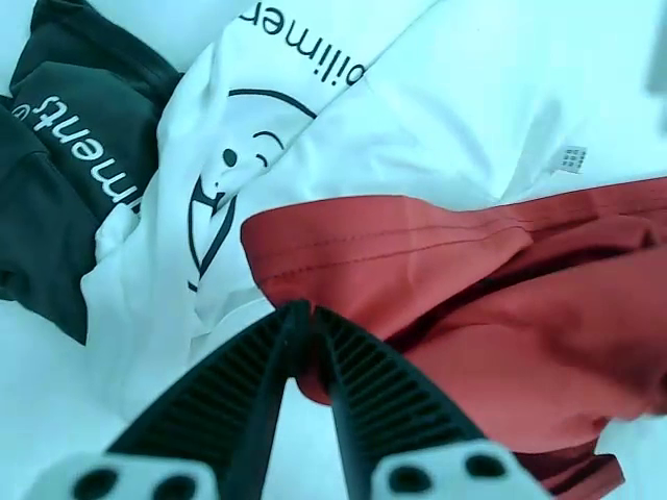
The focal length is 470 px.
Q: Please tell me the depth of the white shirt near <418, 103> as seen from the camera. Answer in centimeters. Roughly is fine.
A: approx. 25 centimetres
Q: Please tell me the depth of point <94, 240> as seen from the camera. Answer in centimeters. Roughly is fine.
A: approx. 22 centimetres
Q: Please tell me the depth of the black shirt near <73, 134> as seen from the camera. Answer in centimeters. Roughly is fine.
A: approx. 23 centimetres
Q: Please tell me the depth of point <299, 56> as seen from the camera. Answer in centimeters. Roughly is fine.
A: approx. 25 centimetres
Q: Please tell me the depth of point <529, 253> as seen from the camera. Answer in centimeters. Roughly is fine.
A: approx. 23 centimetres
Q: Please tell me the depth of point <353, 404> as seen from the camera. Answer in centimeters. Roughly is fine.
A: approx. 9 centimetres
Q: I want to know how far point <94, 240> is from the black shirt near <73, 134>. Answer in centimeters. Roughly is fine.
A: approx. 6 centimetres
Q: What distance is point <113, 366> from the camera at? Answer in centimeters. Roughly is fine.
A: approx. 23 centimetres
